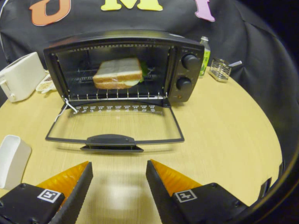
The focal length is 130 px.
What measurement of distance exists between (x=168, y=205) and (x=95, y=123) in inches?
9.26

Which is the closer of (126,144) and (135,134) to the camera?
(126,144)

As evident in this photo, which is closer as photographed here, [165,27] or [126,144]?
[126,144]

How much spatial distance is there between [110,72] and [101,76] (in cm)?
2.0

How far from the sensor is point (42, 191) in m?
0.046

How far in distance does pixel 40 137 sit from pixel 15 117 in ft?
0.594

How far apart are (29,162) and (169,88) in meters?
0.361

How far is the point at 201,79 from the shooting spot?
46.2 centimetres

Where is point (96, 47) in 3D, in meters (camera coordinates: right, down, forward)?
(-0.085, -0.134, 0.184)

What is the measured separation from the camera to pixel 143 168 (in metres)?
0.199

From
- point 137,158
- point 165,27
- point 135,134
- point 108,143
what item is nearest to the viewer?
point 108,143

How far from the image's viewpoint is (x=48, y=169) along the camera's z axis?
0.517 ft

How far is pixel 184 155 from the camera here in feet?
0.742

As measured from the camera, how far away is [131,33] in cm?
22.9

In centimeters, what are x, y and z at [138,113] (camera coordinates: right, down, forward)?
(-2.3, 0.3, 28.8)

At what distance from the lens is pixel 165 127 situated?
0.263 meters

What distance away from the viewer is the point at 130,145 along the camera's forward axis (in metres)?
0.191
